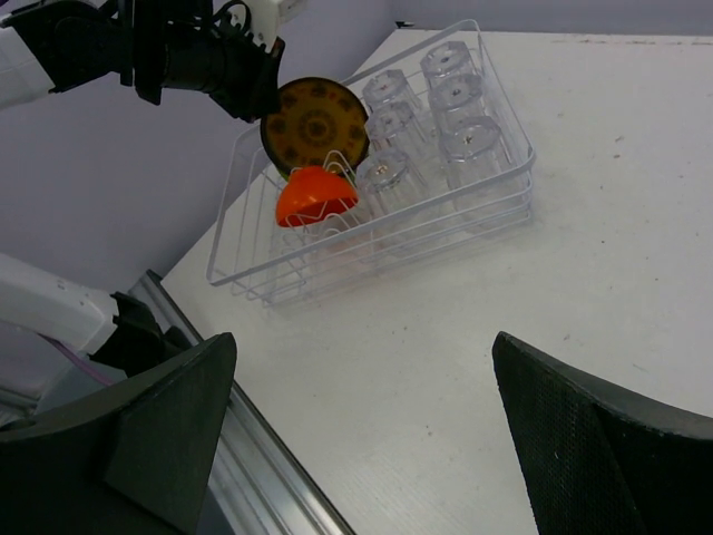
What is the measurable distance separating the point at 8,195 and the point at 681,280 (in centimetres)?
86.6

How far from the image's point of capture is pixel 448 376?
0.45 metres

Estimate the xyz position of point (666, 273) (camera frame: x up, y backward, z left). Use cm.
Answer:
(0.1, -40.1, -27.9)

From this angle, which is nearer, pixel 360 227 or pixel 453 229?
pixel 360 227

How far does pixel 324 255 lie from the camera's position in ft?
2.05

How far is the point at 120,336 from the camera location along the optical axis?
1.649 feet

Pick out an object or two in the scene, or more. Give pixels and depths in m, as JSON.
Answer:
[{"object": "dish rack", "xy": [357, 262], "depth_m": 0.590}]

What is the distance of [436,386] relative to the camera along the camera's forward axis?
448 millimetres

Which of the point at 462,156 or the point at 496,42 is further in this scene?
the point at 496,42

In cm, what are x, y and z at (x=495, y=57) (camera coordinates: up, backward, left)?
(34.5, -69.2, -20.7)

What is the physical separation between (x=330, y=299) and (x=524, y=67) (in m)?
0.45

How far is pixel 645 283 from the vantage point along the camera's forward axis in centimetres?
40.4

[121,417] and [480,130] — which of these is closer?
[121,417]

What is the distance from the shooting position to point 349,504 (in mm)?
423

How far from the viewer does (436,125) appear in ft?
1.72

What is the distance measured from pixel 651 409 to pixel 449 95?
497 millimetres

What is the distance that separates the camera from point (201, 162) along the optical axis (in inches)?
31.71
